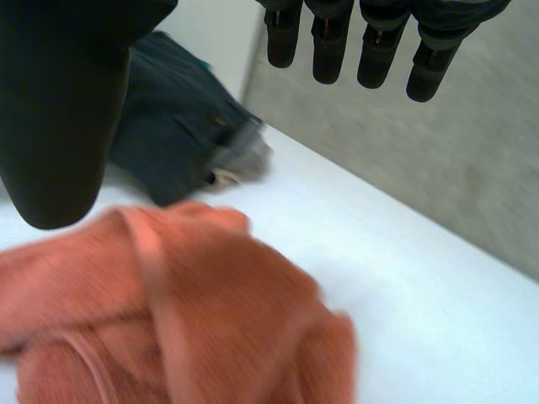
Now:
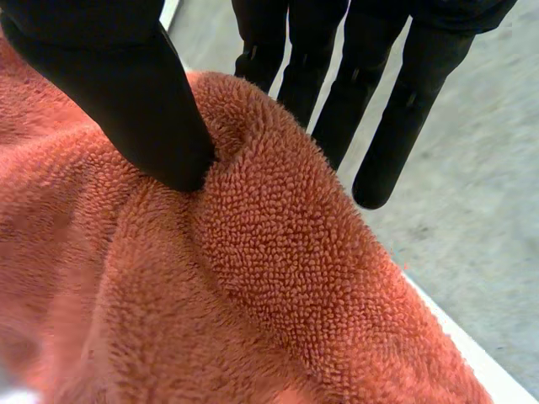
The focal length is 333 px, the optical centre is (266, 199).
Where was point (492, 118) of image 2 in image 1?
out of view
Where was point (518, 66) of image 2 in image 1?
out of view
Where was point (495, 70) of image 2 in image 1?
out of view
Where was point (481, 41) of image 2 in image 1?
out of view
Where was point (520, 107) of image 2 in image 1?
out of view
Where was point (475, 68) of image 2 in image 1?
out of view
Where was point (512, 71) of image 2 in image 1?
out of view
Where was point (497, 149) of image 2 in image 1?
out of view
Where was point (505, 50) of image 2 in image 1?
out of view
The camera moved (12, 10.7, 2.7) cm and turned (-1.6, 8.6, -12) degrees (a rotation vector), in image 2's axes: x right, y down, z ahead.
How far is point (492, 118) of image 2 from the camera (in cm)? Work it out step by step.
In image 1: out of view, so can't triangulate
Estimated depth ≈ 46.1 cm
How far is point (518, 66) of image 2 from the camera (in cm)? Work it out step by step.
In image 1: out of view, so can't triangulate
Estimated depth ≈ 43.9 cm
